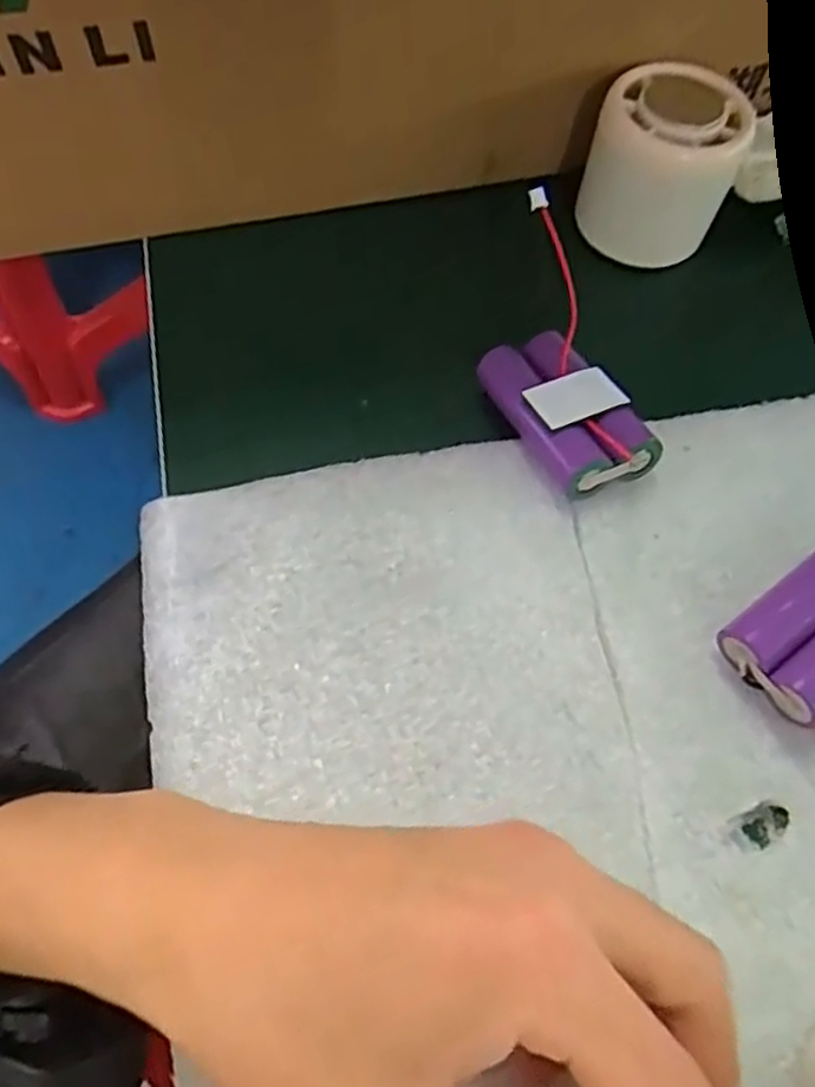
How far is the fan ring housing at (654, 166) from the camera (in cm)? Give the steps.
Edges: (702, 66), (614, 261)
Real span ≈ 8.5 cm
Span in pixels = √((702 - 614)² + (261 - 66)²) = 214 px
Focal length ≈ 830 px
Depth = focal length × real span / span in pixels = 830 × 8.5 / 214 = 33.0 cm
